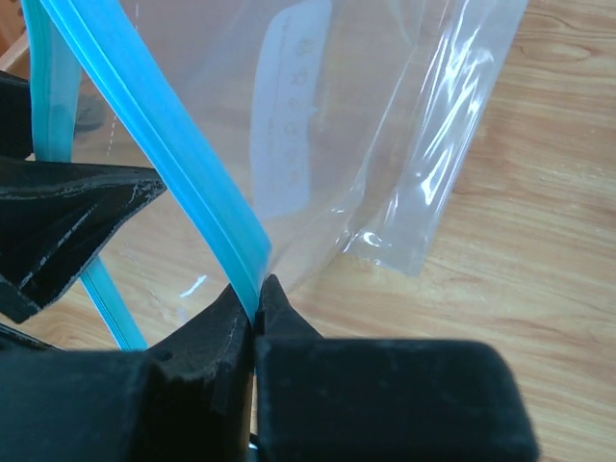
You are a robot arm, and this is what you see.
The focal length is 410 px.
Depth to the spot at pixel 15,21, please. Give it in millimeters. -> 383 millimeters
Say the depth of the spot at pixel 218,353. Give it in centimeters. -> 7.7 centimeters
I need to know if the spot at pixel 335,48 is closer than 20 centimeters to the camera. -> no
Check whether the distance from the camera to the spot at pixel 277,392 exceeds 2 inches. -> no
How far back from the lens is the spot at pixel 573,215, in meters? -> 0.310 meters
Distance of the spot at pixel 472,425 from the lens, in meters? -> 0.031 meters
